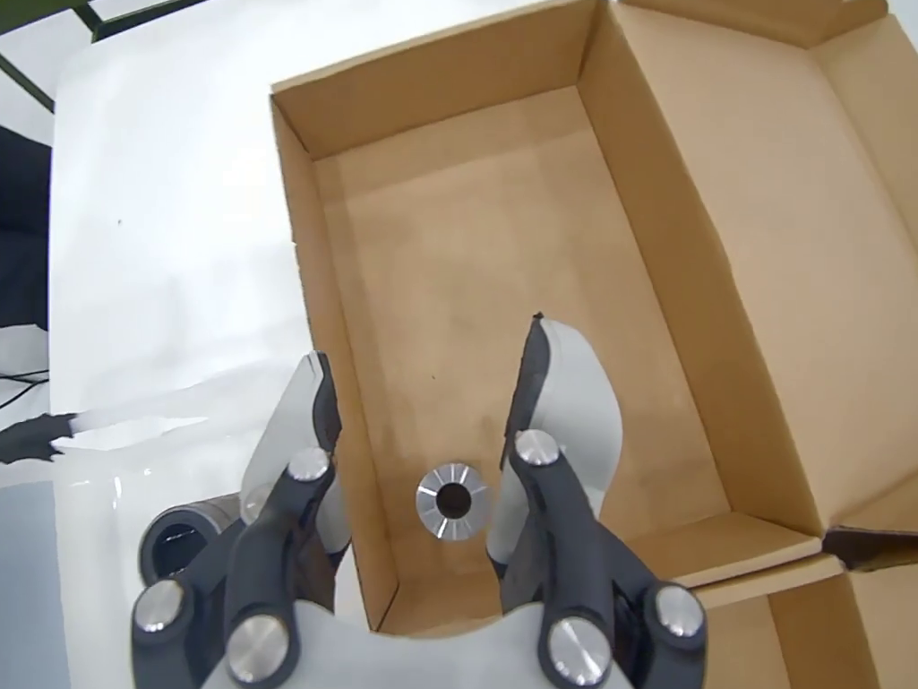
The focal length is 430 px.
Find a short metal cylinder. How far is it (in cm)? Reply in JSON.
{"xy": [454, 504], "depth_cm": 21.7}
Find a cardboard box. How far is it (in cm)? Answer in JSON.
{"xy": [721, 169], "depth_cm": 21.9}
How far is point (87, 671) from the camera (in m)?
0.264
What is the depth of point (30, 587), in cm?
27.9
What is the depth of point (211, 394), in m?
0.290
